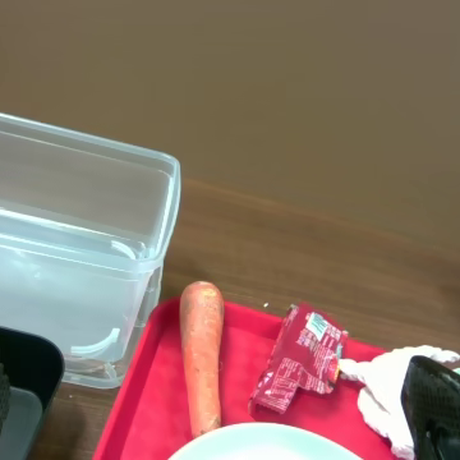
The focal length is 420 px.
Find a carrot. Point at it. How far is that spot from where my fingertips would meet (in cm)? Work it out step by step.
Where the fingertips would meet: pixel (200, 378), depth ≈ 9.5 cm
Carrot: pixel (202, 302), depth ≈ 32.4 cm
Ahead = object depth − fingertip depth = 32.4 − 9.5 = 22.9 cm
Right of the fingertips ≈ -0.1 cm
Down from the fingertips ≈ 2.1 cm
Straight-line distance = √(ahead² + right² + down²) = √(22.9² + (-0.1)² + 2.1²) = 23.0 cm
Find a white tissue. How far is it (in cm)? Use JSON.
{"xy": [381, 372], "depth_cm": 31.8}
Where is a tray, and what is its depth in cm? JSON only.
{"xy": [146, 433], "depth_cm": 25.9}
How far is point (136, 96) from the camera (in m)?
0.573
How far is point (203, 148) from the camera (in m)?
0.604
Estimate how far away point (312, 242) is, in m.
0.551
